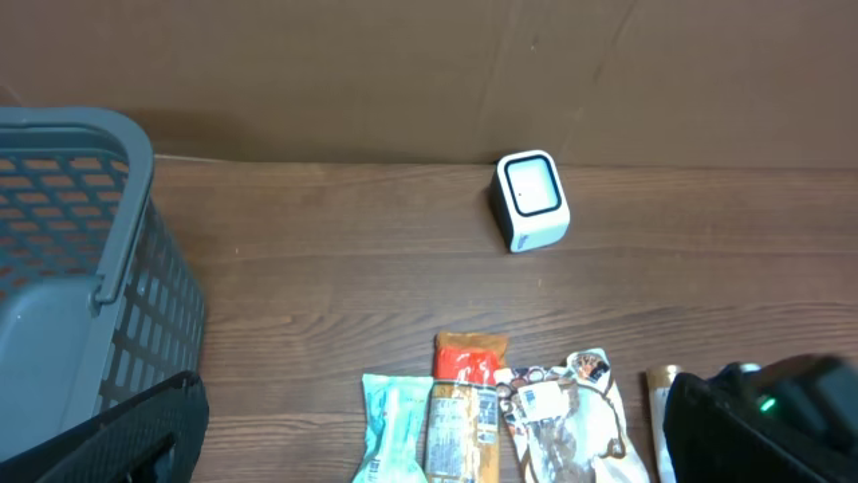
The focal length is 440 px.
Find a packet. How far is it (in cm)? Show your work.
Position in the image: (561, 403)
Edges: (516, 445), (622, 408)
Size in pixels = √((622 - 516)² + (445 - 408)²) = 112 px
Actual size ≈ 14.2 cm
Depth = focal length · actual size / size in pixels = 440 · 14.2 / 112 = 55.8 cm
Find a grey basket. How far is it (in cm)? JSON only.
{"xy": [102, 313], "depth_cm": 30.1}
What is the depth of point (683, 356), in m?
0.60
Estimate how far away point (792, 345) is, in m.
0.62
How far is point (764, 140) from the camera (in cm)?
72.0
